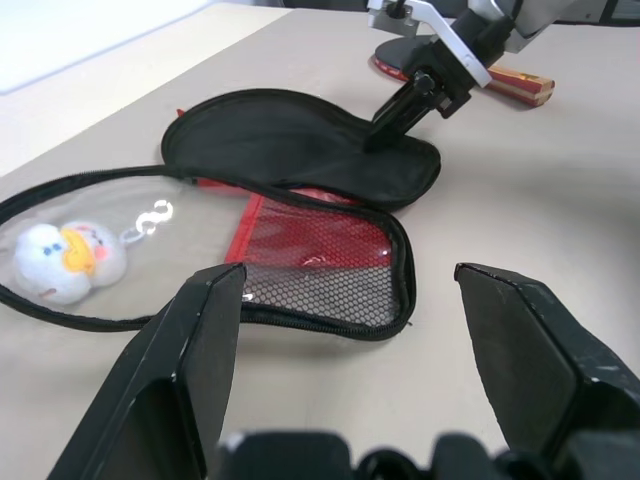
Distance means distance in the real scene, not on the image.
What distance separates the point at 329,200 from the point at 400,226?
0.204 ft

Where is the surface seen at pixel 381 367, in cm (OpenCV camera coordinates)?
(3.5, 7.0, 21.9)

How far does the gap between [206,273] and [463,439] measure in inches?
2.34

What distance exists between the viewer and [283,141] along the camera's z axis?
0.404 m

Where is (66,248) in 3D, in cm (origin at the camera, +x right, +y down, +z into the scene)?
(-15.2, 0.3, 23.6)

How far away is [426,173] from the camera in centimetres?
35.0

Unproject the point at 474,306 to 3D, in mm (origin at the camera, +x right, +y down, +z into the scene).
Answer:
(38, 15, 94)

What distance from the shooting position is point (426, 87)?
0.314m

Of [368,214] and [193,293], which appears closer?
[193,293]

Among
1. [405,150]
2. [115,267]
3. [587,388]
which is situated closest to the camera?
[587,388]

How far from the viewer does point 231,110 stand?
1.465 ft

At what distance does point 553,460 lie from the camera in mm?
61

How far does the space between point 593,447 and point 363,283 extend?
0.204m

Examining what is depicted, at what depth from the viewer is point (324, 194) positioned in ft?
1.060

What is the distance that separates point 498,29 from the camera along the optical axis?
0.295 meters

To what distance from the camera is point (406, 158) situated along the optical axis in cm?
36.9

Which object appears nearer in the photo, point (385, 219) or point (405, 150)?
point (385, 219)

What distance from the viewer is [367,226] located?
29.7 centimetres

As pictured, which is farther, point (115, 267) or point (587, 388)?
point (115, 267)

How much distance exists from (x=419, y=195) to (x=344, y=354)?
15.6 centimetres

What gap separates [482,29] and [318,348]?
270mm

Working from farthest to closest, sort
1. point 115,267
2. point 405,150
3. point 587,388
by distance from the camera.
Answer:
point 405,150 → point 115,267 → point 587,388
